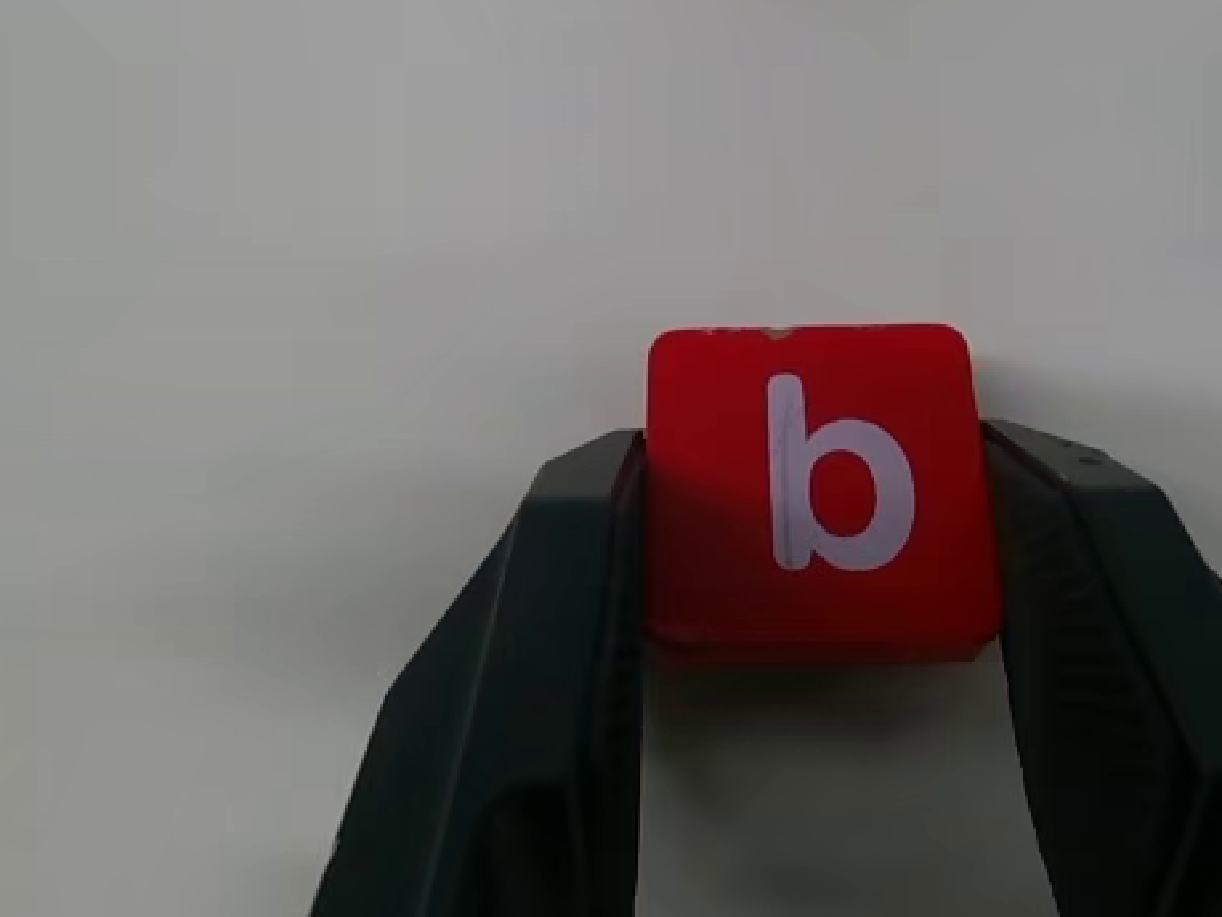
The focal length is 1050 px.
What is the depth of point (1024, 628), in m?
0.084
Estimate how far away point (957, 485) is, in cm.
9.3
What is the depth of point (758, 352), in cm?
9.9
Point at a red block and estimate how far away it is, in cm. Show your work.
Position in the image: (819, 530)
Opposite edges: (823, 328), (823, 660)
Size in pixels = 660 - 328 = 332 px
Physical size ≈ 3.0 cm
Distance = focal length · physical size / size in pixels = 1050 · 3.0 / 332 = 9.5 cm
